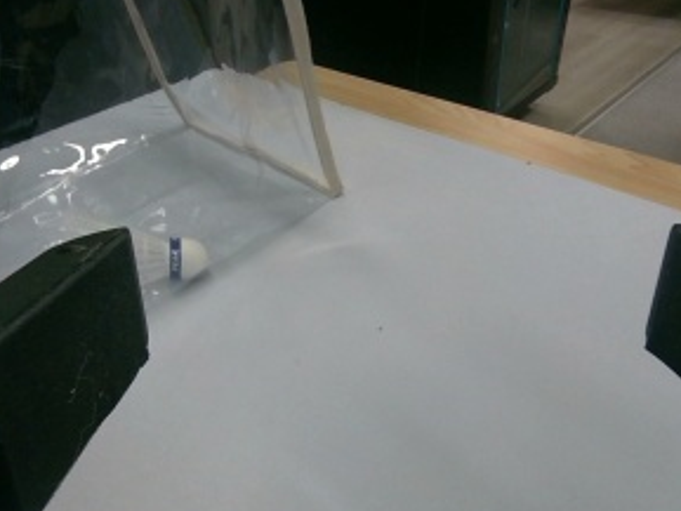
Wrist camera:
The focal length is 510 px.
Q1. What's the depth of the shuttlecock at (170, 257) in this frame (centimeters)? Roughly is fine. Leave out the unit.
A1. 31

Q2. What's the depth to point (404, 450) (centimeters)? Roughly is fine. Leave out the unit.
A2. 23

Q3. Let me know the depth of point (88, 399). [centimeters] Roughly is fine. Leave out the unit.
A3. 8

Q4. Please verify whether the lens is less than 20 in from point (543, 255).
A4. yes

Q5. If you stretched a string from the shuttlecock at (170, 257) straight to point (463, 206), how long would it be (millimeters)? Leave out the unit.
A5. 198

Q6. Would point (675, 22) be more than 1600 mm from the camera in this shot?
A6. yes

